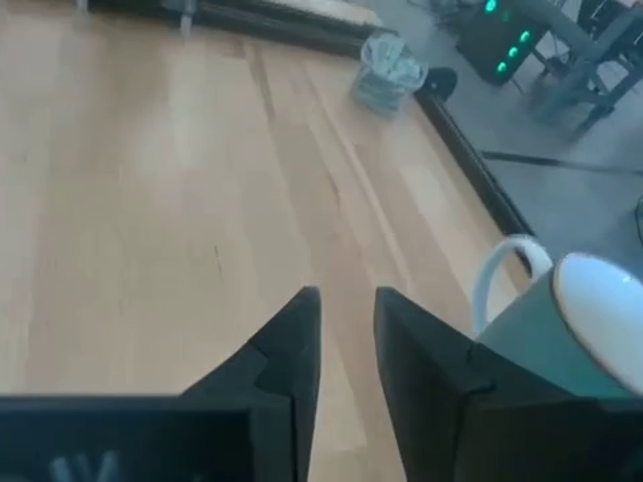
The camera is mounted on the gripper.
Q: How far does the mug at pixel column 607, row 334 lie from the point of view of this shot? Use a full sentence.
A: Looking through the camera, the mug at pixel column 607, row 334 is about 9 inches away.
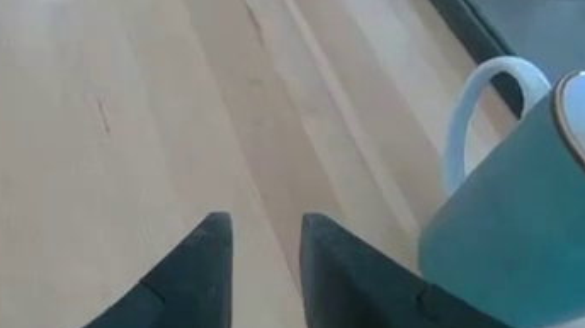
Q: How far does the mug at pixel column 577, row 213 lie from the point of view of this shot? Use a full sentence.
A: Looking through the camera, the mug at pixel column 577, row 213 is about 9 inches away.
